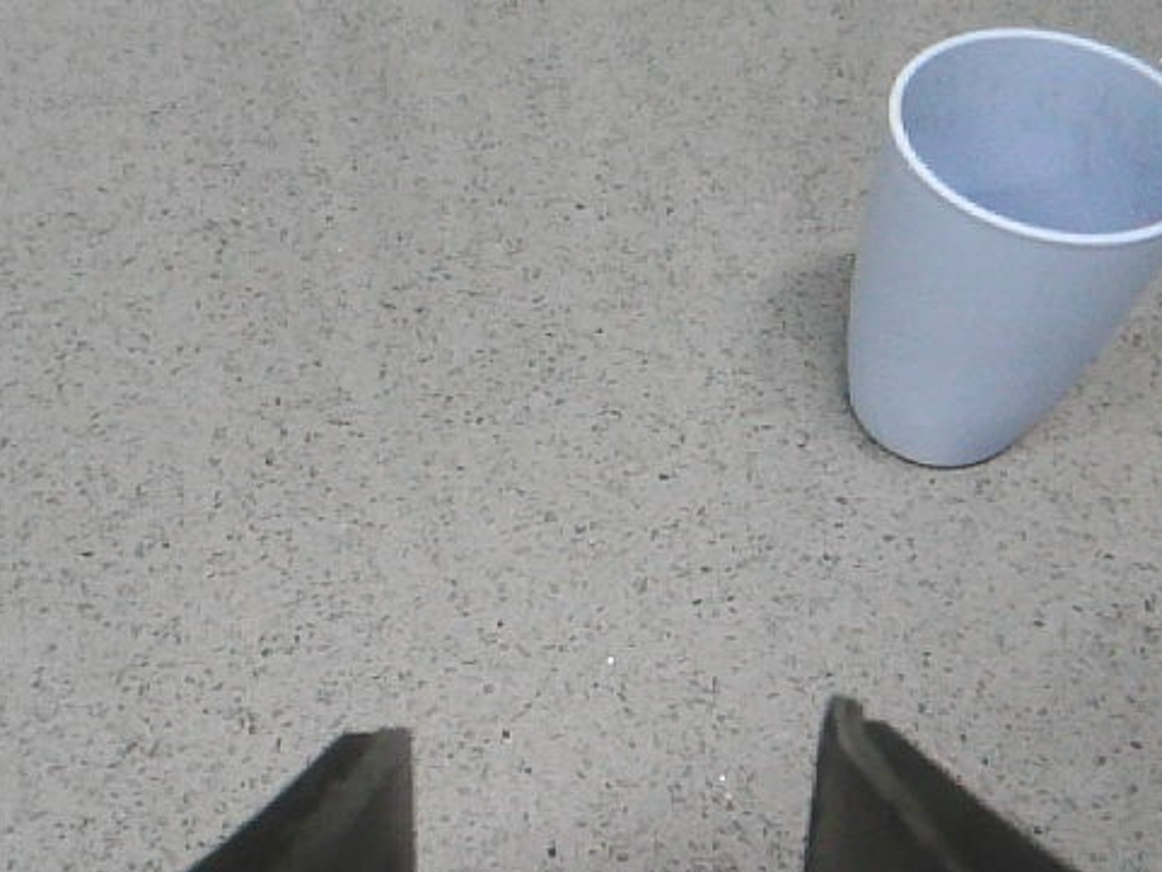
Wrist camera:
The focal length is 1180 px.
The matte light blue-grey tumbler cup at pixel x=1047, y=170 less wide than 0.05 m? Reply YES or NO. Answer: NO
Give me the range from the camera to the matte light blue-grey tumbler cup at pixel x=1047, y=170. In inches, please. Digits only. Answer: 13.1
